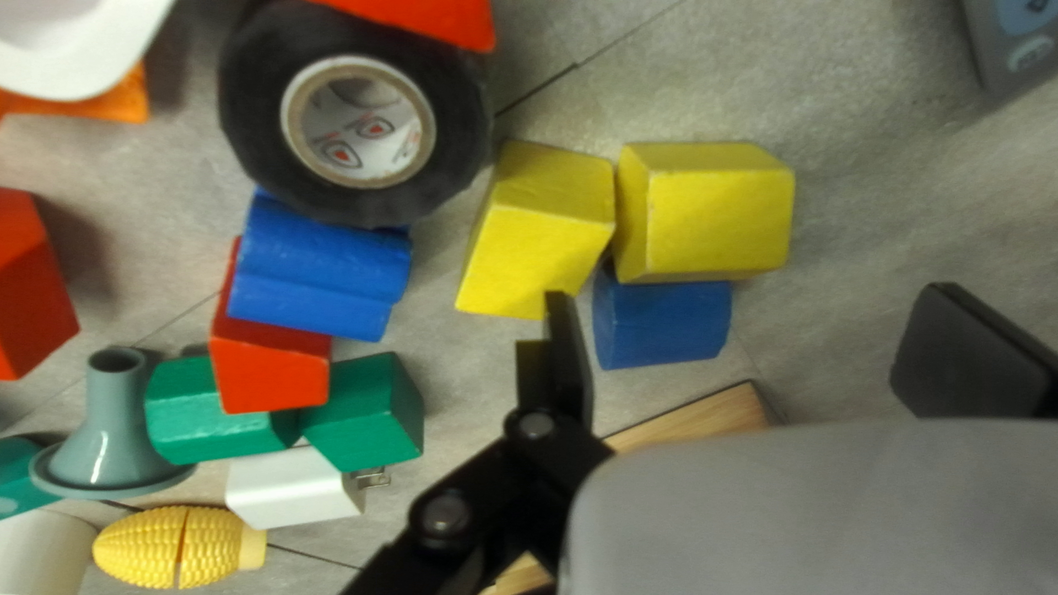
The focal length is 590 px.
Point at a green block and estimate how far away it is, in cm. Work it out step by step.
Position in the image: (361, 428)
Endpoints: (300, 426), (422, 401)
Size in pixels = √((422 - 300)² + (426 - 401)²) = 125 px
Physical size ≈ 4.9 cm
Distance from the camera = focal length × physical size / size in pixels = 590 × 4.9 / 125 = 23.1 cm
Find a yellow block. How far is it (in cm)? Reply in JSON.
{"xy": [545, 220], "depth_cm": 14.7}
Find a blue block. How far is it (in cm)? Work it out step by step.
Position in the image: (321, 273)
Endpoints: (239, 251), (401, 294)
Size in pixels = √((401 - 239)² + (294 - 251)²) = 168 px
Physical size ≈ 3.9 cm
Distance from the camera = focal length × physical size / size in pixels = 590 × 3.9 / 168 = 13.7 cm
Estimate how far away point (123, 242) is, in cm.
17.2
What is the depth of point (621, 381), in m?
0.273
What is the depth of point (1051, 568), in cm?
6.4
